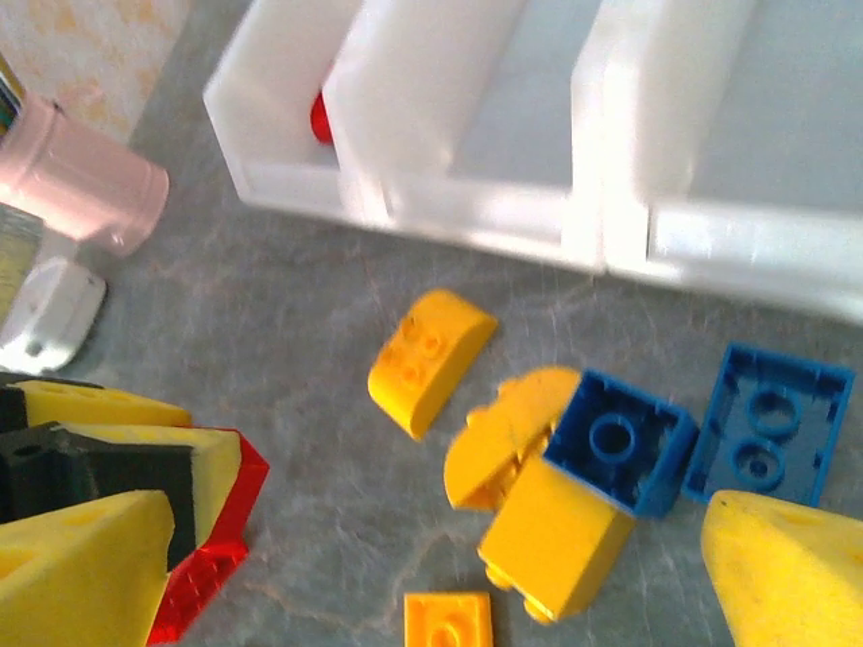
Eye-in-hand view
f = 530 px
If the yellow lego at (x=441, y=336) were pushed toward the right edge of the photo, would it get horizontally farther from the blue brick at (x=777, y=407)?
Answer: No.
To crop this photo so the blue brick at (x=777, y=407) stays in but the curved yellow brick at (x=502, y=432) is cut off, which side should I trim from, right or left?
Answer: Left.
